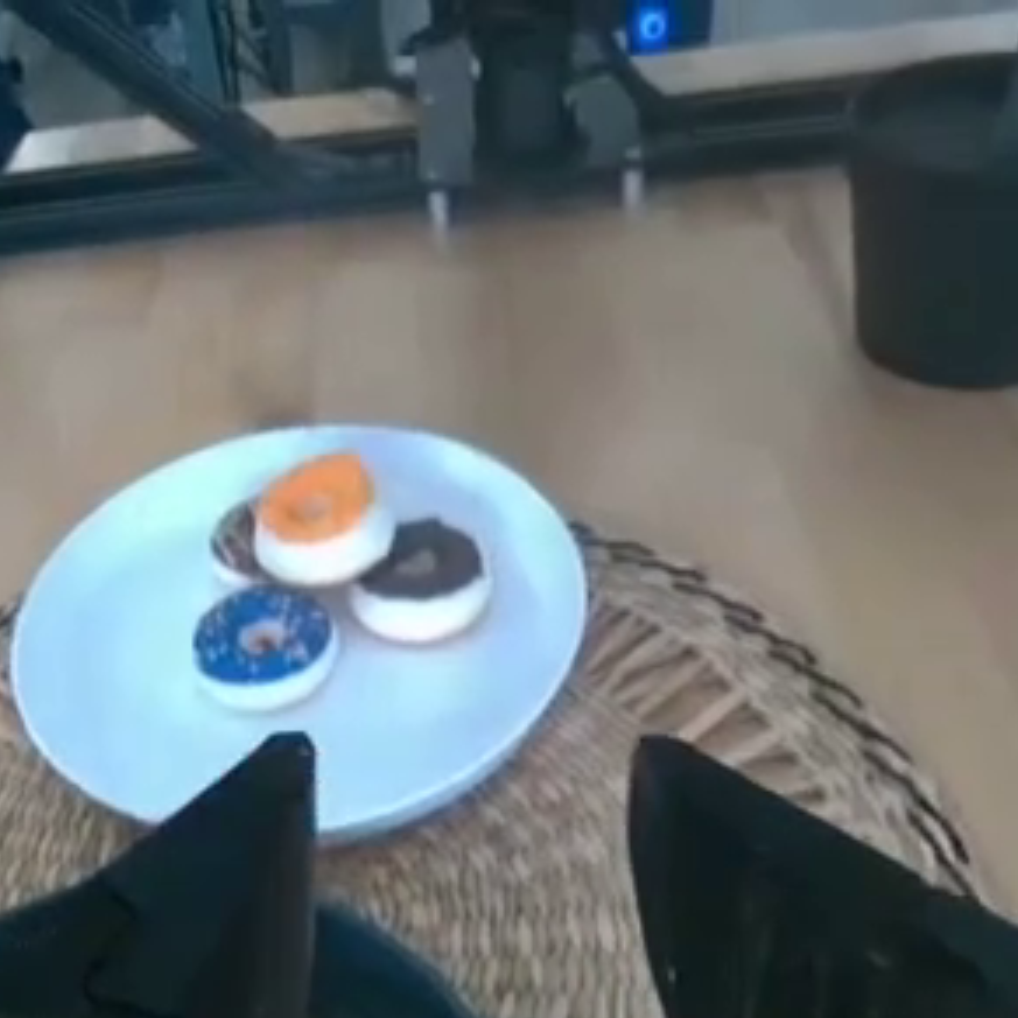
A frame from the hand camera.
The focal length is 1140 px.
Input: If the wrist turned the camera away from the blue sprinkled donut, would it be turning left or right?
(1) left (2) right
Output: 2
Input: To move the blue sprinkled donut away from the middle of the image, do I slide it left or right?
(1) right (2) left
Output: 2
